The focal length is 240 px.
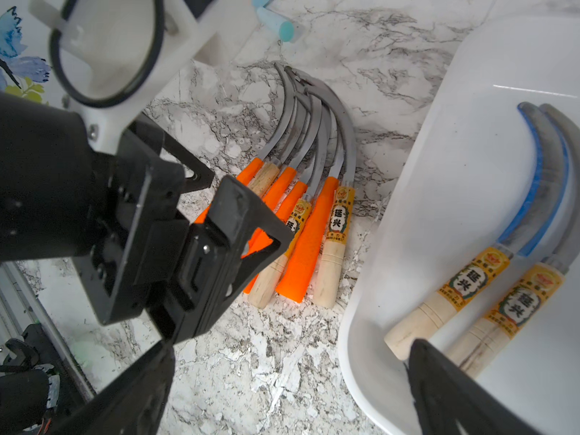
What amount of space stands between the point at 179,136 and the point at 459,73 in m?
0.38

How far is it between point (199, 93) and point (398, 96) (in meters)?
0.32

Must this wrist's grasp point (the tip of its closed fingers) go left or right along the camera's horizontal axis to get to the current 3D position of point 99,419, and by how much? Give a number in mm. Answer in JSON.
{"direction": "left", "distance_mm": 46}

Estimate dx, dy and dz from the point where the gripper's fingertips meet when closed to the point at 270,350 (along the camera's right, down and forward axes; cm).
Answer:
(-2.1, 8.9, 17.9)

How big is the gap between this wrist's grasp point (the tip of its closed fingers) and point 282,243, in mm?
66

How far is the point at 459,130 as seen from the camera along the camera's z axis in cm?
28.2

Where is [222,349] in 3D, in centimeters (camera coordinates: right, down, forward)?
(-8.1, 14.6, 28.9)

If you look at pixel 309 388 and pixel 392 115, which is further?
pixel 392 115

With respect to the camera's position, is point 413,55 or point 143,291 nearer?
point 143,291

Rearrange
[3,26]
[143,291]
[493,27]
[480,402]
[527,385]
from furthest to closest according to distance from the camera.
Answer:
[3,26] → [493,27] → [527,385] → [143,291] → [480,402]

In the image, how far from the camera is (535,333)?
21.8 centimetres

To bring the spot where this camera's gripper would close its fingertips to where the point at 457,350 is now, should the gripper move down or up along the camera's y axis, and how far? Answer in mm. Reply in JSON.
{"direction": "down", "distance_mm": 55}

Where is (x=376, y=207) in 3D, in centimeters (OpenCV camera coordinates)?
(10.0, -1.1, 28.6)

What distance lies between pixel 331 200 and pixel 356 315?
134mm

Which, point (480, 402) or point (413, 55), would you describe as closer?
point (480, 402)

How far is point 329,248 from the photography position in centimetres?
26.6

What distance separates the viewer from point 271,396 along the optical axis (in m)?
0.26

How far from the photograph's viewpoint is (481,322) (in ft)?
0.70

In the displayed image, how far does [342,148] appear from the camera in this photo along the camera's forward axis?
312 millimetres

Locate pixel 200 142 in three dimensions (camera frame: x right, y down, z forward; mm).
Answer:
(-144, -113, 387)

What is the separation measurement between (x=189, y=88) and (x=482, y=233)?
0.47m

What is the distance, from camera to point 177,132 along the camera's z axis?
404 millimetres

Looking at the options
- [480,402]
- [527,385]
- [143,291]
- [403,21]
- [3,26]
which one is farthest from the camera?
[3,26]

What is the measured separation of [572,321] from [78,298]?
589 mm

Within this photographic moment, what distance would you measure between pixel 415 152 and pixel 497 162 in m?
0.12

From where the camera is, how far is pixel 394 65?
1.089ft

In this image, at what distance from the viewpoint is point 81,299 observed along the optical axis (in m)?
0.37
